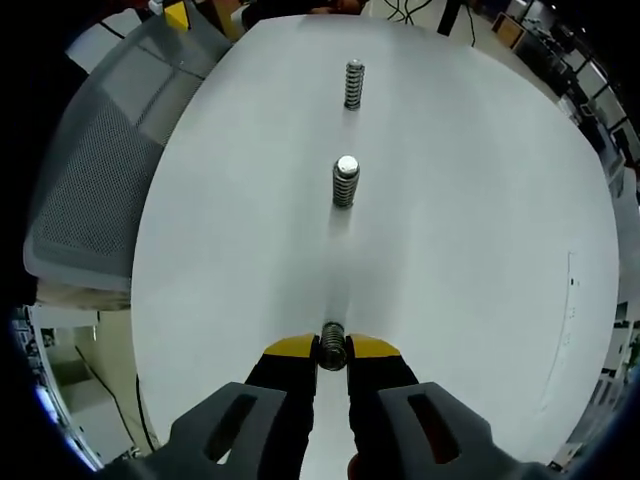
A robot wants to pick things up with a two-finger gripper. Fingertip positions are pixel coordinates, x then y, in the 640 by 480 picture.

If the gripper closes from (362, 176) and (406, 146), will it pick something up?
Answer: No

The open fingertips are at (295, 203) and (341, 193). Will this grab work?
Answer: No

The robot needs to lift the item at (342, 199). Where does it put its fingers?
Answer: [[317, 185], [370, 191]]

